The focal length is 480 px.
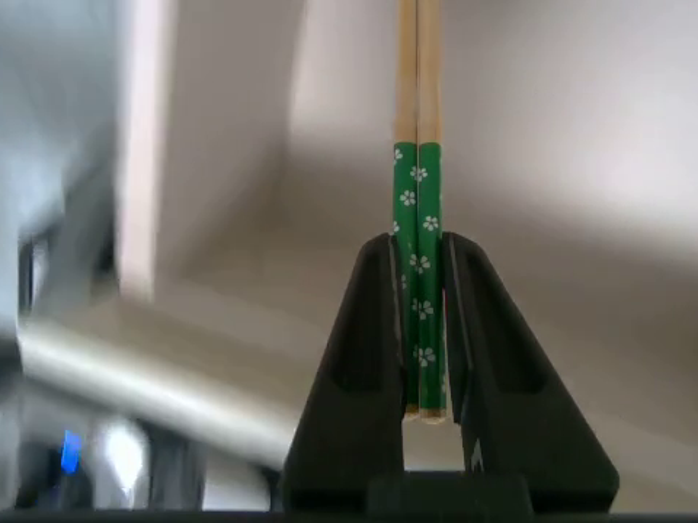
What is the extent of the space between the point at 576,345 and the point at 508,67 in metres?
0.186

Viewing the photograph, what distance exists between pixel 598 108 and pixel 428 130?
20.9 cm

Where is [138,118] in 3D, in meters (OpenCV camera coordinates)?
(-0.095, -0.065, 0.225)

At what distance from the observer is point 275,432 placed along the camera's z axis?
0.198 metres

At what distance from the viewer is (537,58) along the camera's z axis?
0.301 m

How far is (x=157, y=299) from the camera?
254 mm

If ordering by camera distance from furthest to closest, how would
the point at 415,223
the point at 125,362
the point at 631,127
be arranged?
the point at 631,127 > the point at 125,362 > the point at 415,223

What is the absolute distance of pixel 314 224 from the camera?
35.5 centimetres

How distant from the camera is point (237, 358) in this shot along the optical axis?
226mm

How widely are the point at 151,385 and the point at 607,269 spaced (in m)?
0.299

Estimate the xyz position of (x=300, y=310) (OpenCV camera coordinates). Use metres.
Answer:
(-0.026, 0.027, 0.267)

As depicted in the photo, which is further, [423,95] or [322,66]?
[322,66]

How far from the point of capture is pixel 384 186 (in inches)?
13.28

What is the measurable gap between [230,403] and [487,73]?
257mm

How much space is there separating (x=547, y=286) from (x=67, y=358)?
0.298 metres

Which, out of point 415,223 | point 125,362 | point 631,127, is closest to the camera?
point 415,223

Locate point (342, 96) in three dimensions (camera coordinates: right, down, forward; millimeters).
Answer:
(-3, -113, 329)

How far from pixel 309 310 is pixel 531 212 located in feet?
0.581

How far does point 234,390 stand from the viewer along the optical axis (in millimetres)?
208

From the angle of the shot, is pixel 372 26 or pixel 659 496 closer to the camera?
pixel 659 496

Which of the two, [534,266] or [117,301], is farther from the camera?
[534,266]

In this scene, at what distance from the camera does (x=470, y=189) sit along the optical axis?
336mm

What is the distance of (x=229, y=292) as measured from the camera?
27.0 cm
